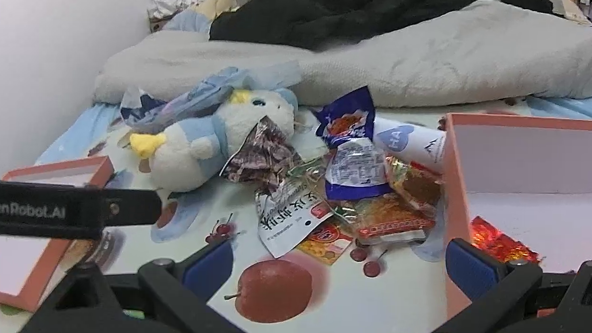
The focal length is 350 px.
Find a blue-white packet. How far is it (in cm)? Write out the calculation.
Location: (356, 172)
Endpoints: (340, 97), (359, 198)
Size in pixels = √((359 - 340)² + (198 - 97)²) = 103 px
Actual size ≈ 13.9 cm
Distance from the camera = focal length · actual size / size in pixels = 350 · 13.9 / 103 = 47.2 cm
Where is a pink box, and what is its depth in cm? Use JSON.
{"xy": [575, 189], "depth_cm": 41.0}
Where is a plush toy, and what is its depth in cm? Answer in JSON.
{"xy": [193, 148], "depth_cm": 43.1}
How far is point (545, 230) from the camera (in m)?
0.37
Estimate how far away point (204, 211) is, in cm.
44.9
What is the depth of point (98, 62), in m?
1.27
